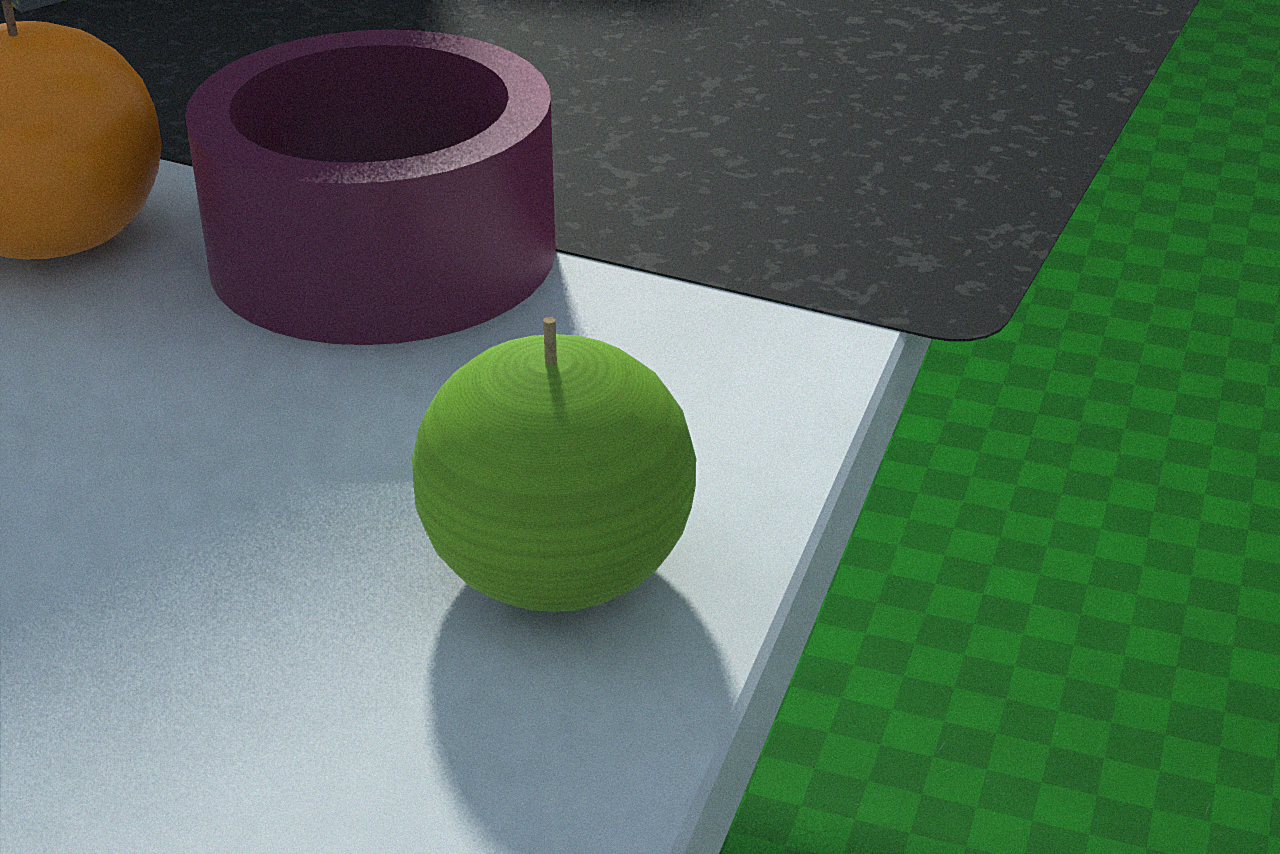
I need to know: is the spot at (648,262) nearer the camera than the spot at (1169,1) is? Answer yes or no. Yes
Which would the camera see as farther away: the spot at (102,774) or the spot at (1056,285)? The spot at (1056,285)
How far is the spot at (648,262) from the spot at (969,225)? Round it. 0.10 meters
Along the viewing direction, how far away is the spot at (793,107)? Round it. 0.62 meters
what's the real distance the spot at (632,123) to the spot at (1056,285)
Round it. 1.61 meters
